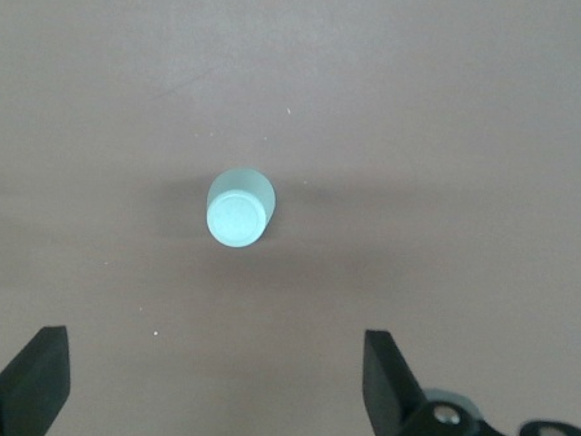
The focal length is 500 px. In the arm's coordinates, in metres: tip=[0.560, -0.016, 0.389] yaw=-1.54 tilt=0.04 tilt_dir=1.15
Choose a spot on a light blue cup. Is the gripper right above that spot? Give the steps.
Light blue cup: at (241, 196)
Where the gripper would land: (253, 187)
Error right in the picture ≈ -0.011 m
Error up in the picture ≈ -0.005 m
Picture right, in the arm's axes = (cos(yaw), sin(yaw)) = (cos(-1.54), sin(-1.54)) = (0.031, -1.000)
Picture up, in the arm's axes = (-sin(yaw), cos(yaw)) = (1.000, 0.031)
Move = error right · picture right + error up · picture up = -0.011 · (0.031, -1.000) + (-0.005) · (1.000, 0.031) = (-0.005, 0.011) m
Target = tip + move = (0.560, -0.016) + (-0.005, 0.011) = (0.555, -0.005) m
Length of the move = √((-0.005)² + 0.011²) = 0.012 m
Lined up (within 0.02 m)? 0.012 < 0.02, so yes
